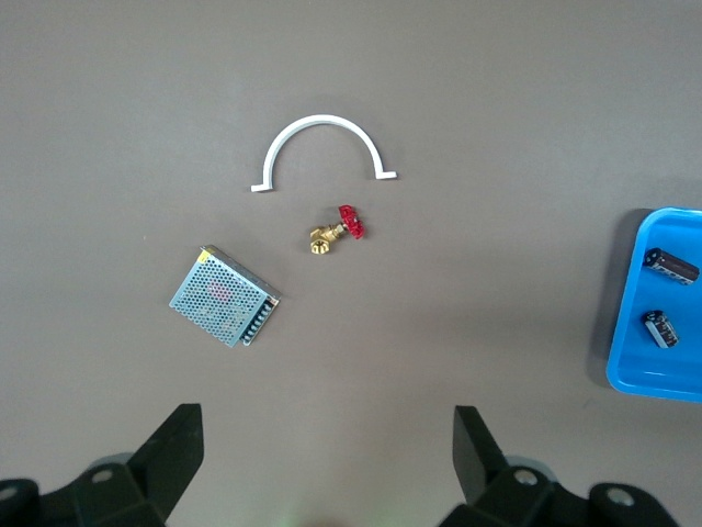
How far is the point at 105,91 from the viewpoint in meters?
0.59

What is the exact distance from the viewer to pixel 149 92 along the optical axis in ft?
1.95

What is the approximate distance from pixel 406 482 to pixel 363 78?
61.1 cm

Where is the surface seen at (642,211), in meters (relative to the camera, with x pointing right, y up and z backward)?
(0.400, 0.079, -0.586)

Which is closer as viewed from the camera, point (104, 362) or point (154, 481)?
point (154, 481)

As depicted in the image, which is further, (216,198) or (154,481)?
(216,198)

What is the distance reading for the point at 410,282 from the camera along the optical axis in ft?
2.03

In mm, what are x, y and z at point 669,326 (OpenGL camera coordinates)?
(432, -80, -578)

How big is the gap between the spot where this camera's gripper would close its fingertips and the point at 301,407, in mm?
526

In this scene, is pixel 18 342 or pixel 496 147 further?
pixel 18 342

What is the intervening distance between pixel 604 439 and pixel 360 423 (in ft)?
1.23

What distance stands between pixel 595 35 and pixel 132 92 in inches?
24.90

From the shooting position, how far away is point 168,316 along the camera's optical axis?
64.7 cm

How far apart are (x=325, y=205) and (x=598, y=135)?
385mm

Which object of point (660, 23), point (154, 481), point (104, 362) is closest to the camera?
point (154, 481)

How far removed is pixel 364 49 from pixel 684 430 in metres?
0.73

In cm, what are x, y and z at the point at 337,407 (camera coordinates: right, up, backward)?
(-2.7, -21.6, -65.8)

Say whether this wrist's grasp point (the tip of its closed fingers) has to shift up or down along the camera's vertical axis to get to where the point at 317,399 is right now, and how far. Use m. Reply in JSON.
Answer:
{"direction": "down", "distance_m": 0.140}

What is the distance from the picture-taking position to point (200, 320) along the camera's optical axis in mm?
615

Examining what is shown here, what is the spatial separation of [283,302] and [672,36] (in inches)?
24.85

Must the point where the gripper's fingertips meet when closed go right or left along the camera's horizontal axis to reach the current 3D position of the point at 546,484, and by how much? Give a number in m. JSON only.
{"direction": "right", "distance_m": 0.057}

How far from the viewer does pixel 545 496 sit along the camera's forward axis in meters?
0.10

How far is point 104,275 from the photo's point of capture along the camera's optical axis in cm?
64.1

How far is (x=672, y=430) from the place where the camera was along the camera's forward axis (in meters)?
0.64

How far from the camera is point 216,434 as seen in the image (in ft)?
2.22

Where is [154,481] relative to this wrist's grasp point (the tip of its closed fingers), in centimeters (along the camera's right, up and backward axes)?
(-4.5, 0.3, 4.8)

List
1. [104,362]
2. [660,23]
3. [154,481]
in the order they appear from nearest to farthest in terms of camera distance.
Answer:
[154,481] < [660,23] < [104,362]
